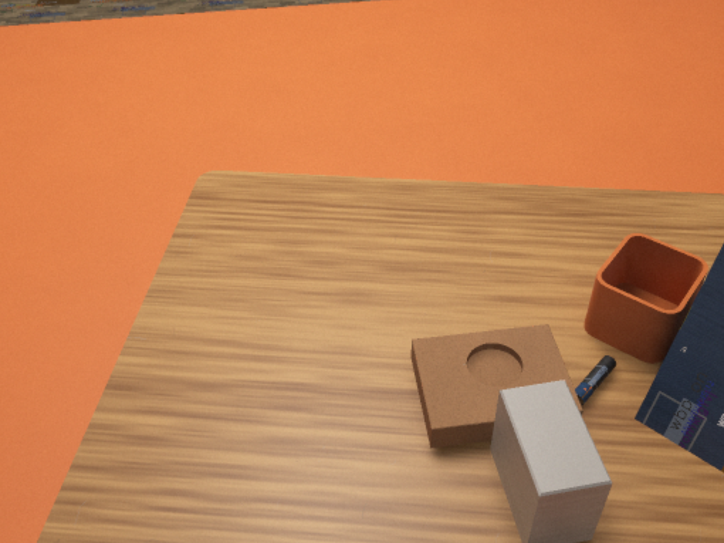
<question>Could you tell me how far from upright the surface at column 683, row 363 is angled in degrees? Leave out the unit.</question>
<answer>26</answer>
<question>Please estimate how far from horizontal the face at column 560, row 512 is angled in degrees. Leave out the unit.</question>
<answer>90</answer>
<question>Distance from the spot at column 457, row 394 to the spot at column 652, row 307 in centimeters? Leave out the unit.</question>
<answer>14.2</answer>
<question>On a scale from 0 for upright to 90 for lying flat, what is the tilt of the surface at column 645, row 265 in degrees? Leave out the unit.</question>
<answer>0</answer>
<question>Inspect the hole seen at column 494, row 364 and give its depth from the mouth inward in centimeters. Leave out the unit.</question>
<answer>0.6</answer>
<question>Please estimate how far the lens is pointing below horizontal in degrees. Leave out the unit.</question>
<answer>43</answer>
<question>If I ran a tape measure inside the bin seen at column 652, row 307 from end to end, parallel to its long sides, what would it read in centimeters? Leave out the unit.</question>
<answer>6.2</answer>
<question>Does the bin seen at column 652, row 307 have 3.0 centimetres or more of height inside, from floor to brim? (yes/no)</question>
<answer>Yes.</answer>
